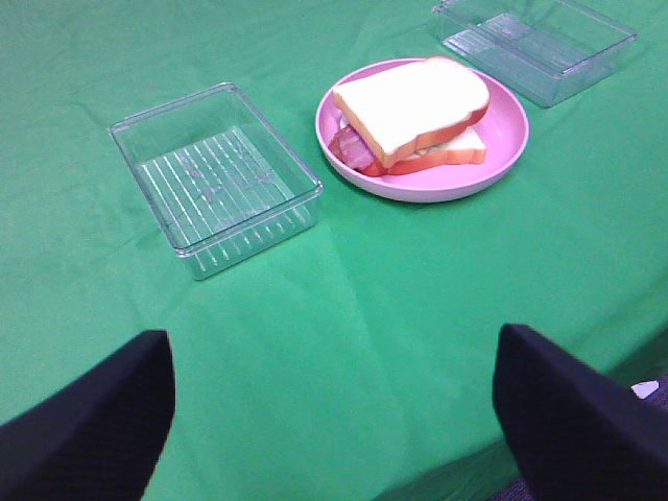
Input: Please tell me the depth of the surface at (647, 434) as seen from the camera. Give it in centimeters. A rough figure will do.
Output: About 7 cm
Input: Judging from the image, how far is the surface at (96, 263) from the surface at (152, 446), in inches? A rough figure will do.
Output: About 15 in
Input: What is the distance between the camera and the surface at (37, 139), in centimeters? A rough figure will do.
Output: About 57 cm
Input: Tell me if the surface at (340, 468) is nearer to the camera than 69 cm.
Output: Yes
